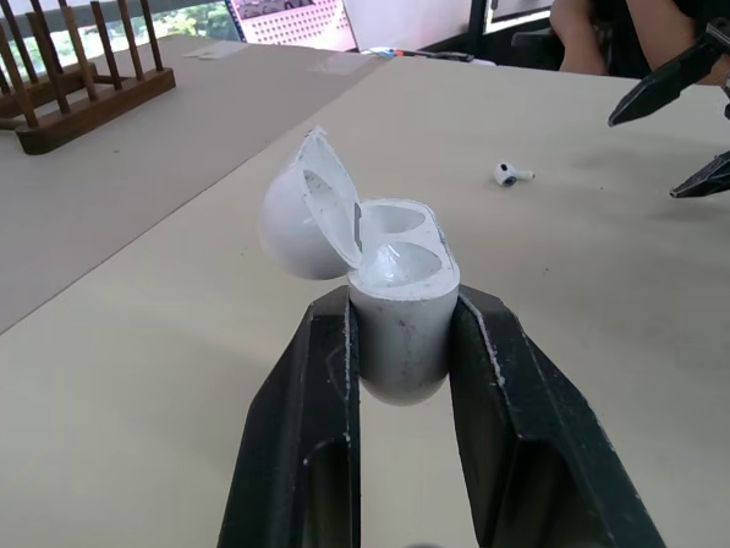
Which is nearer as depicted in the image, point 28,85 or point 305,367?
point 305,367

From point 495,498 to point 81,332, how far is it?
0.667 ft

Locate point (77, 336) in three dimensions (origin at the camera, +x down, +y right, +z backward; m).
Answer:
(0.027, -0.125, -0.207)

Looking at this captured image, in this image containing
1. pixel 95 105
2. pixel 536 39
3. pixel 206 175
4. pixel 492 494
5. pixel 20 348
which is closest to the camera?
pixel 492 494

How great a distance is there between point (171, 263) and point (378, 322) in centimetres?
20.2

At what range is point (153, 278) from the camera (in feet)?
0.799

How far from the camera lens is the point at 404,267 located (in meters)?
0.089

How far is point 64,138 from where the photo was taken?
1.258 feet

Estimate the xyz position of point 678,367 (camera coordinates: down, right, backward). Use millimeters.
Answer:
(39, 130, -198)

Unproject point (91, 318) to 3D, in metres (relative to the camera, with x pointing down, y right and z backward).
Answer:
(0.020, -0.125, -0.217)

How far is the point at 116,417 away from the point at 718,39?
1.219 feet

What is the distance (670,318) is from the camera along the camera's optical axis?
0.732ft

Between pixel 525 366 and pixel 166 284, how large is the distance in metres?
0.209

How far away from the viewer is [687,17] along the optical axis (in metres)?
0.781

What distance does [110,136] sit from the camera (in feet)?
1.315

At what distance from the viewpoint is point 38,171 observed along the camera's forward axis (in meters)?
0.344

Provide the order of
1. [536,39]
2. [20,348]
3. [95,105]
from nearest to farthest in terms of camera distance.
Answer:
[20,348] < [95,105] < [536,39]

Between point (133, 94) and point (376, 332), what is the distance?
0.472 m

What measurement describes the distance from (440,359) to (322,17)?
3.740 ft

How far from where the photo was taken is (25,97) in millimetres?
365

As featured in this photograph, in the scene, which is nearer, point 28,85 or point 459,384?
point 459,384

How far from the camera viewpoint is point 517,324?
0.077m
